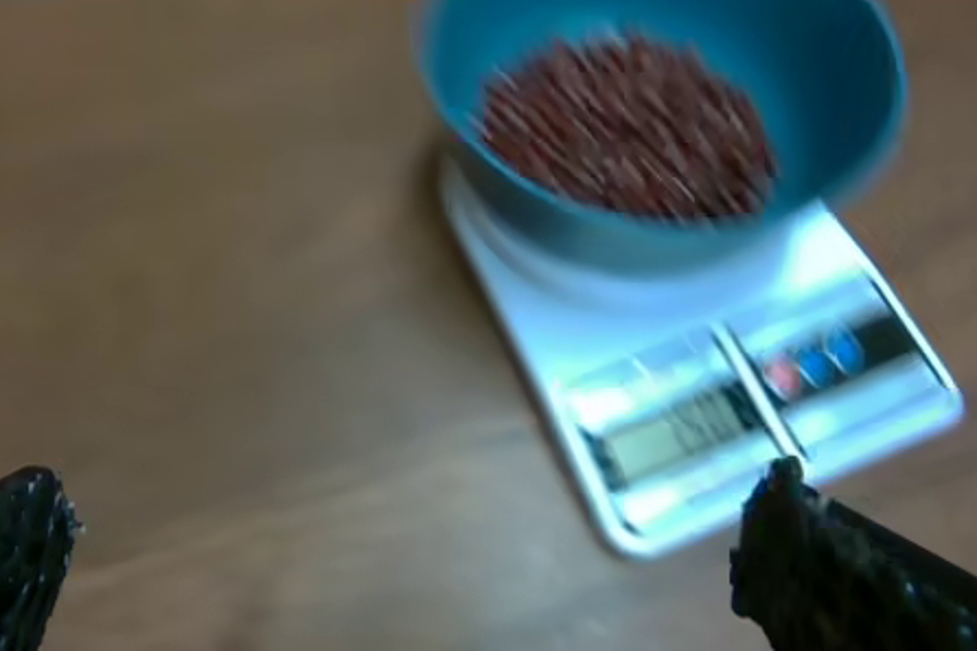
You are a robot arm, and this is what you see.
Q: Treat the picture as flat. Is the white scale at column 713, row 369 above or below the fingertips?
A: above
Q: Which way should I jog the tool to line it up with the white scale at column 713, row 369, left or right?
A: right
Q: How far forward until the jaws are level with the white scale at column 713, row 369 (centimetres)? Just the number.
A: 16.1
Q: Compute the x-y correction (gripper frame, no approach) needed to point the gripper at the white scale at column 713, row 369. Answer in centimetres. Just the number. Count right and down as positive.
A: [11.7, 9.0]
